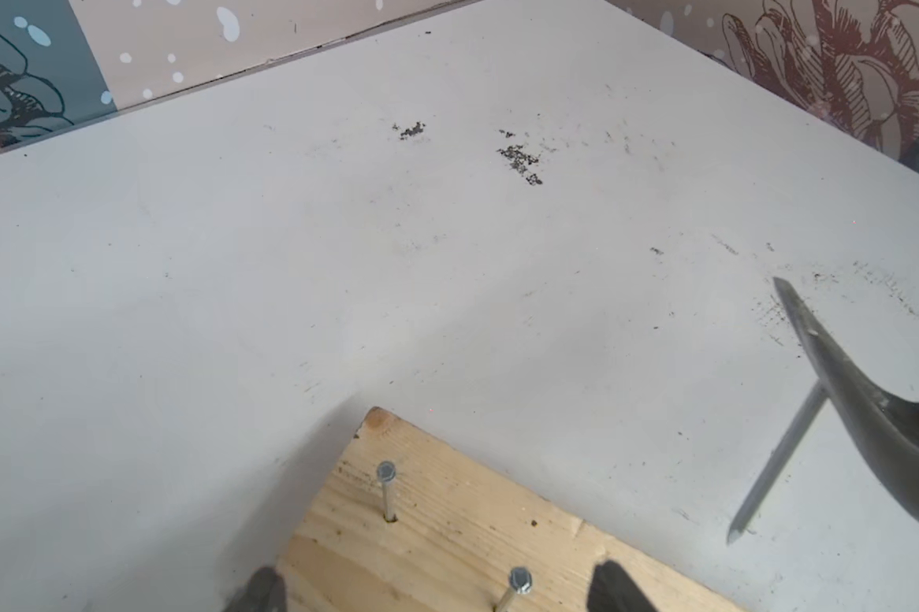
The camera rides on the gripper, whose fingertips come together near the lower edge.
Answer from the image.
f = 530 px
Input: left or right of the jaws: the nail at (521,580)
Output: Right.
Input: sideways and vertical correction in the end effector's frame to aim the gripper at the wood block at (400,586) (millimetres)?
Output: Left: 13 mm, then down: 96 mm.
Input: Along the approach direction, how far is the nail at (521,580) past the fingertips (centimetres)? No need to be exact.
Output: 4 cm.
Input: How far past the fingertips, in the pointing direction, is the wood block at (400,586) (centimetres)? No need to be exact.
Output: 7 cm.
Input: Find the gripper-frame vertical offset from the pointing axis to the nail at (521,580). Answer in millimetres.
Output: Down: 60 mm.
